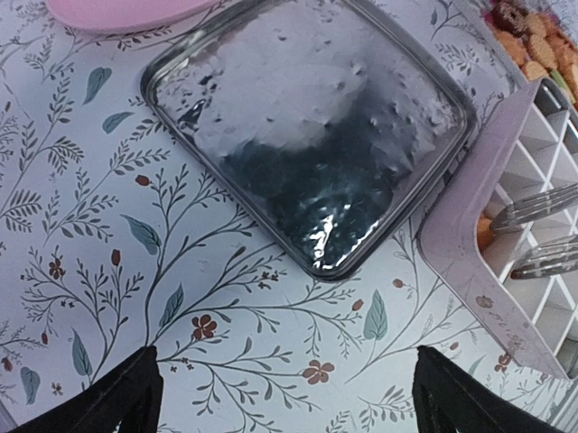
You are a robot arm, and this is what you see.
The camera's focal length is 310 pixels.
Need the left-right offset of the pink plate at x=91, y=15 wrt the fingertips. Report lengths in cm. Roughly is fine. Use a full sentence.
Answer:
Compared with the fingertips, the pink plate sits off to the side by 15cm left.
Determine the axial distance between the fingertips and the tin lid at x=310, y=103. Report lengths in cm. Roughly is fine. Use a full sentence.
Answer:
Along the tool axis, the tin lid at x=310, y=103 sits beyond the tool tip by 14cm.
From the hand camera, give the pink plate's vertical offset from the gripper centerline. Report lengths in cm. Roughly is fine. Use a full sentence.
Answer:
In the tool frame, the up-or-down offset from the tool line to the pink plate is 15cm up.
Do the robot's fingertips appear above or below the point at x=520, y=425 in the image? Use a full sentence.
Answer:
The robot's fingertips appear above the point at x=520, y=425 in the image.
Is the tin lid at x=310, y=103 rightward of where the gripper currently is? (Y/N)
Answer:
Y
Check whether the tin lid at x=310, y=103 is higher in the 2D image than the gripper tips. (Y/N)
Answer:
Y.
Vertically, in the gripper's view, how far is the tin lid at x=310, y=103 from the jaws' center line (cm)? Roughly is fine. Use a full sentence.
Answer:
Looking through the wrist camera, the vertical separation between the gripper's forward line and the tin lid at x=310, y=103 is 7cm up.
